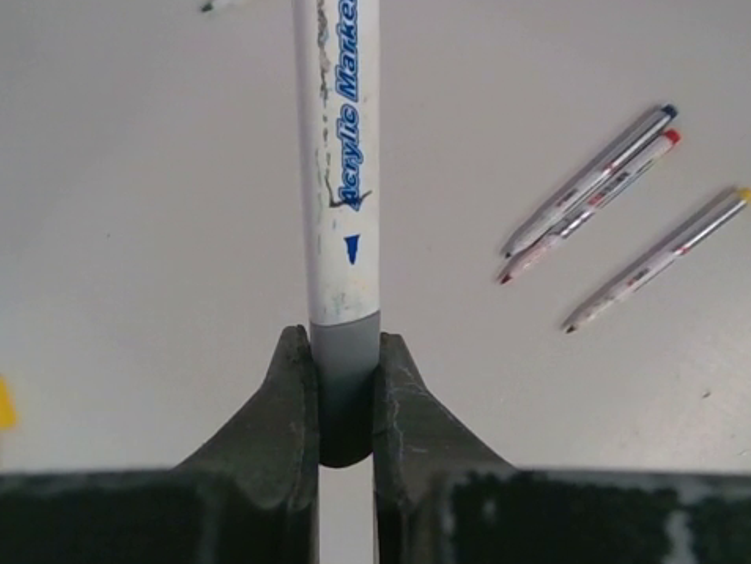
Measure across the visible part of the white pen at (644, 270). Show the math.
Real span ≈ 13.5 cm
Endpoints: (567, 331), (748, 189)
Span in the image = √((748 - 567)² + (331 - 189)²) = 230 px
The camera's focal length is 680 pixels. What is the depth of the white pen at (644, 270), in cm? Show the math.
Distance = focal length × real span / span in the image = 680 × 13.5 / 230 = 39.9 cm
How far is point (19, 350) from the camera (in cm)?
41.3
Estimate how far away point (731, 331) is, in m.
0.390
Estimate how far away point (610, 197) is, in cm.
39.6
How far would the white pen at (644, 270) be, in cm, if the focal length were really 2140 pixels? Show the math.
Distance = focal length × real span / span in the image = 2140 × 13.5 / 230 = 125.6 cm
